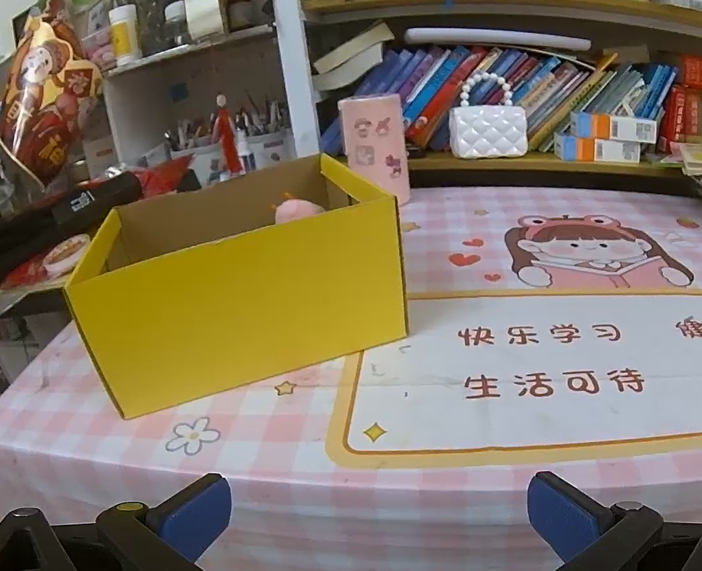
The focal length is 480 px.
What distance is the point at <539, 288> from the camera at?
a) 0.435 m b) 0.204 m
a

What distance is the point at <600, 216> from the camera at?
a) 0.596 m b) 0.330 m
a

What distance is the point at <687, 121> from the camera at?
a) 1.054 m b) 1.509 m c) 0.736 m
c

